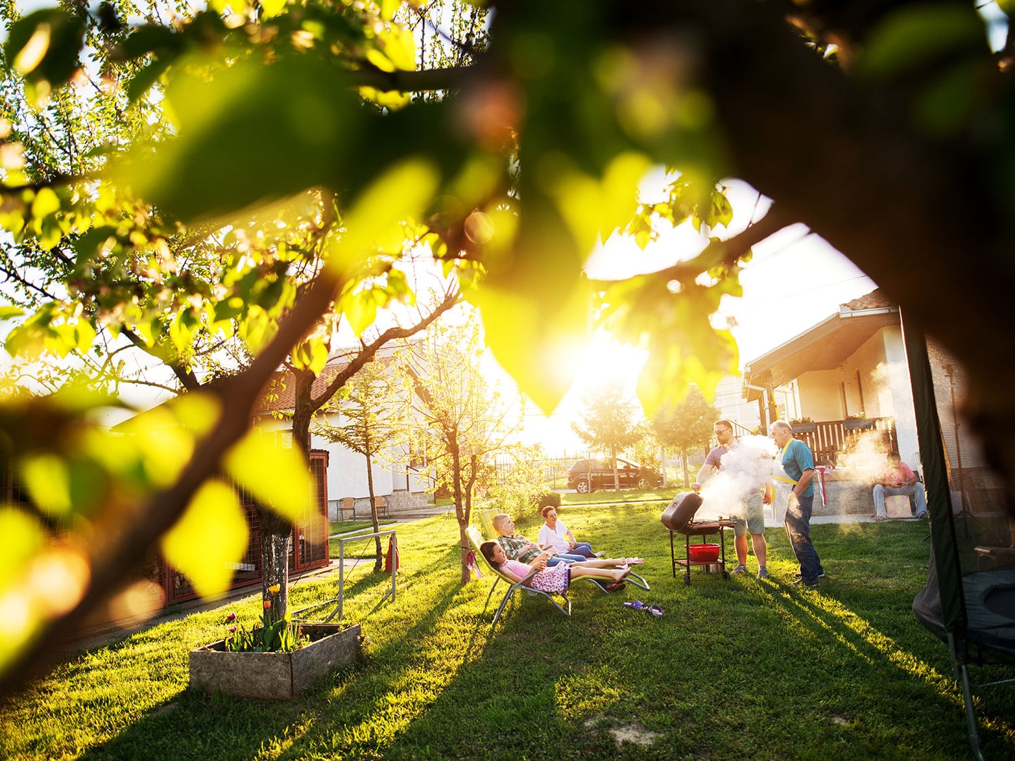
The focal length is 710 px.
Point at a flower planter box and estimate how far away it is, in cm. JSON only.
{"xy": [275, 665], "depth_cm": 472.2}
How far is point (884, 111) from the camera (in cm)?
143.0
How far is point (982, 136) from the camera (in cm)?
140.9
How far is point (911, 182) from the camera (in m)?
1.415
